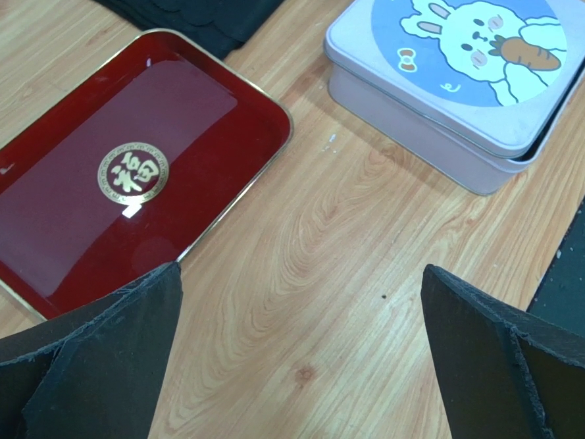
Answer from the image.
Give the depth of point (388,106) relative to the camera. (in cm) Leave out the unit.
35.0
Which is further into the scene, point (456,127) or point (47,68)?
point (47,68)
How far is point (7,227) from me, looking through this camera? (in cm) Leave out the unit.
32.5
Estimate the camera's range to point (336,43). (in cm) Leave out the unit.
34.0
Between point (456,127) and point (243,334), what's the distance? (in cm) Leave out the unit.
22.2
